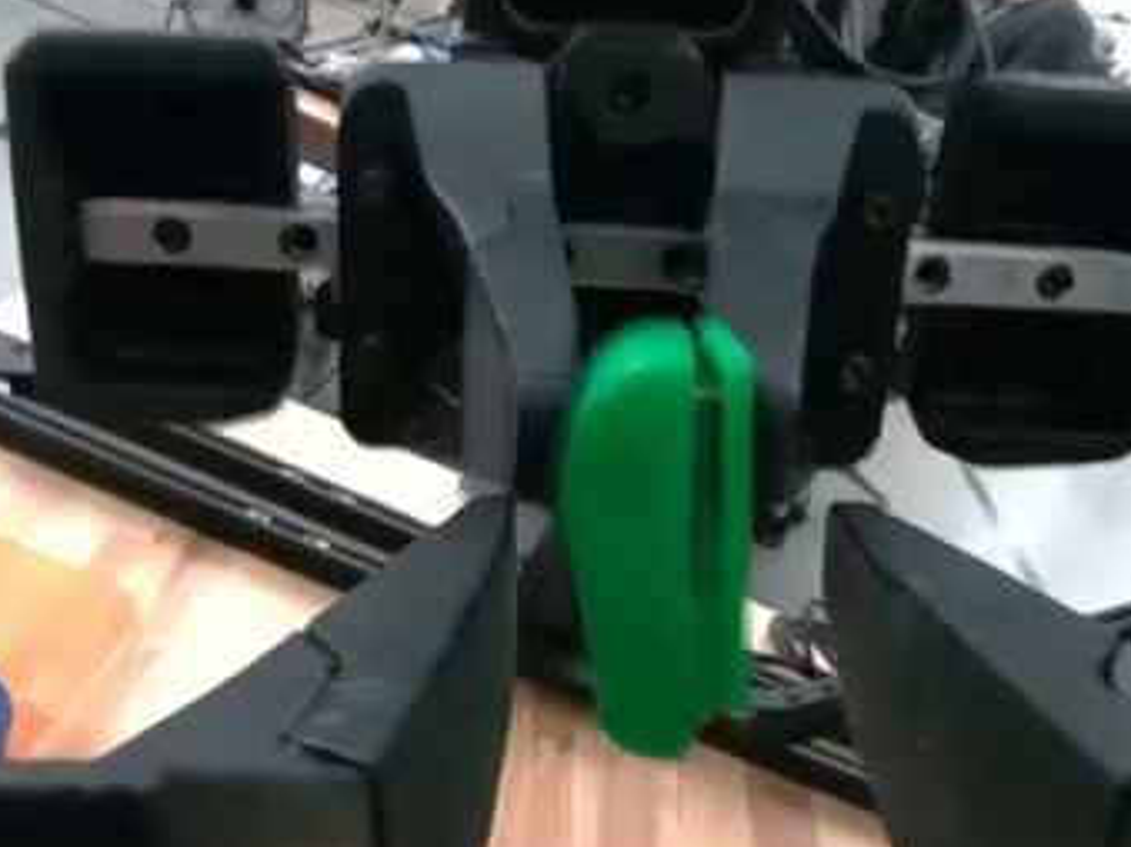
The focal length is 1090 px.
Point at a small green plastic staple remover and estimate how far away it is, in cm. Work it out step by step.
Pixel: (655, 491)
Opposite edges: (562, 536), (748, 536)
Apparent size = 748 - 562 = 186 px
True size ≈ 1.6 cm
Depth = focal length · true size / apparent size = 1090 · 1.6 / 186 = 9.4 cm
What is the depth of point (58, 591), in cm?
48.8
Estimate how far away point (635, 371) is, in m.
0.091
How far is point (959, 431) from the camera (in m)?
0.184
